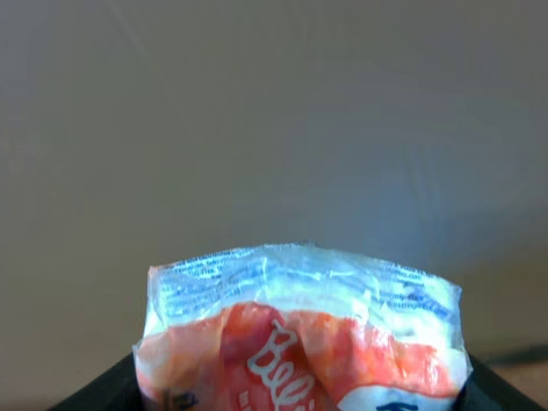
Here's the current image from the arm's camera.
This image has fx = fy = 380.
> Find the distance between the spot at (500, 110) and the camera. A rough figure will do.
Somewhere near 7 inches.
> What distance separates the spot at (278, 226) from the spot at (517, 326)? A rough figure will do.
Around 8 inches, point to point.
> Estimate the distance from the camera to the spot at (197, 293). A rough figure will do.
Approximately 3 inches.
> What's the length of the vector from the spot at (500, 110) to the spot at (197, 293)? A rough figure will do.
Roughly 6 inches.
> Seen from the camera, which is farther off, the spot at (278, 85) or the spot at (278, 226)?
The spot at (278, 226), I'd say.
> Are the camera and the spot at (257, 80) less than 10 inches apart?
Yes.
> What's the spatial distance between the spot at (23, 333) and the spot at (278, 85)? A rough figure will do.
I'd say 14 inches.
